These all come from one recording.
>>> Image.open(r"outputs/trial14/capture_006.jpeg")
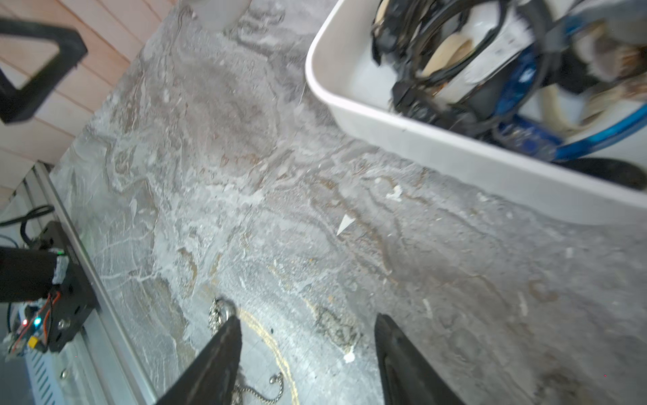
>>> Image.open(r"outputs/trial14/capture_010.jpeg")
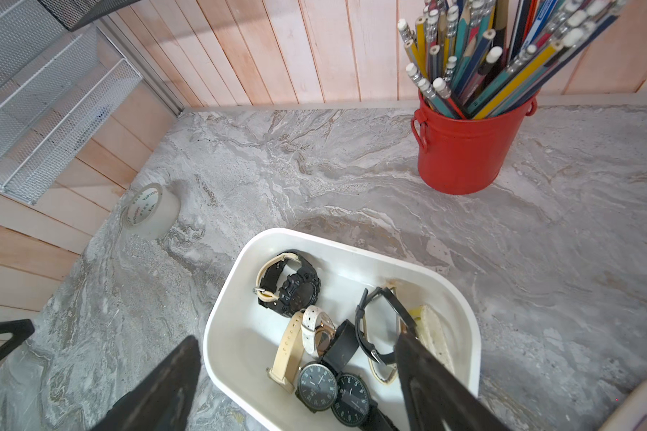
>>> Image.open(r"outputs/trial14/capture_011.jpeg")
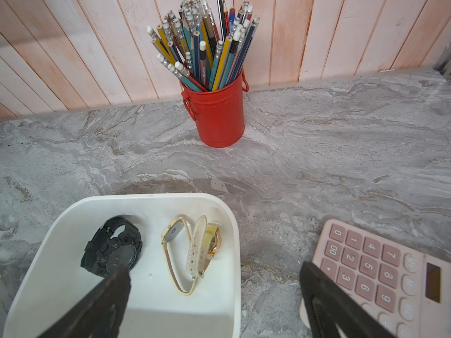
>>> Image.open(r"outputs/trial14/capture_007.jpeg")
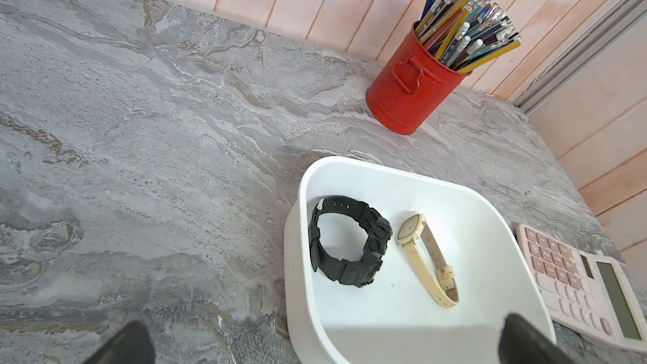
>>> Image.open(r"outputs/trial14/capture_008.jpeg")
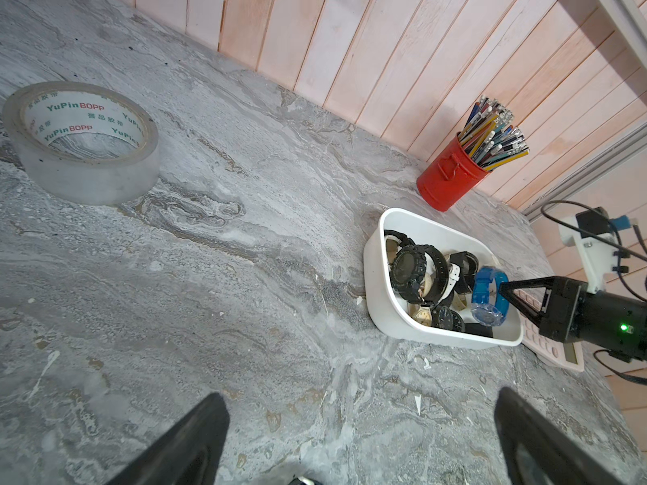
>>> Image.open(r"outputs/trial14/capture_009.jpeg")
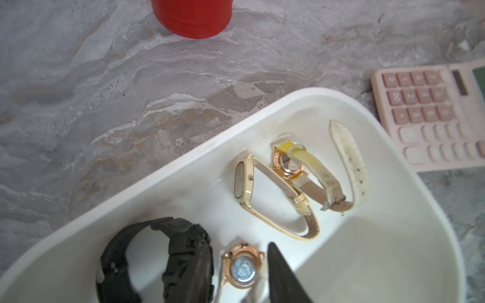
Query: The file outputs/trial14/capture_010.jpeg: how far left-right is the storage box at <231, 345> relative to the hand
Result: 0.085 metres left
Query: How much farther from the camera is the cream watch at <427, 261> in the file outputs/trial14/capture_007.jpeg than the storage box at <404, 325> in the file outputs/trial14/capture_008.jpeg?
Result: 0.070 metres
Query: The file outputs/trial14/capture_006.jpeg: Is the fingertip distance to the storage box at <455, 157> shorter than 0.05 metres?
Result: no
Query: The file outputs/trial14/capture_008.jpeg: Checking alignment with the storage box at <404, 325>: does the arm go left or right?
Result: right
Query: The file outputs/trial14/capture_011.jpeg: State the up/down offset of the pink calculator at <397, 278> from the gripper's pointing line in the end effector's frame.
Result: 0.096 metres down
